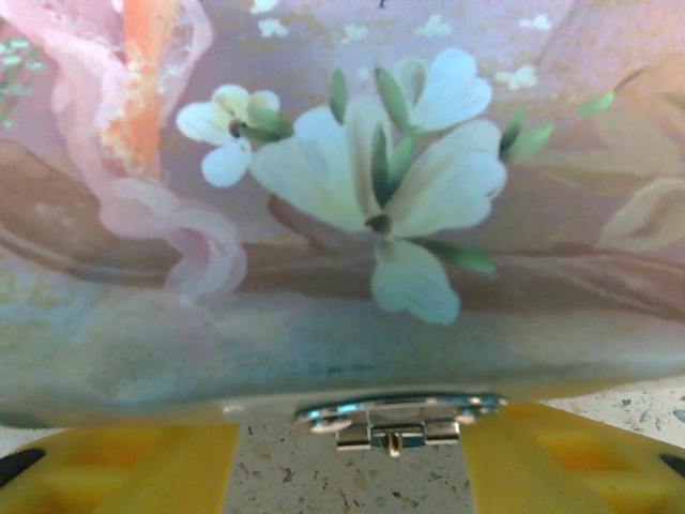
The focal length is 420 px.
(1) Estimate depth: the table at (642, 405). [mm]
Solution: Roughly 115 millimetres from the viewpoint.
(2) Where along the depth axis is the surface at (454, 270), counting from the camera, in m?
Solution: That's 0.041 metres.
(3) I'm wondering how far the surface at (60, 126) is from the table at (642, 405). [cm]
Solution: About 14.6 centimetres apart.
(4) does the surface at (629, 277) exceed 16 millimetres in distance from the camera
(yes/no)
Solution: yes
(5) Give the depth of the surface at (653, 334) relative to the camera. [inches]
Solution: 1.5 inches or so.
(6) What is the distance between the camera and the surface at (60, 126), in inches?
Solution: 1.8 inches, roughly.
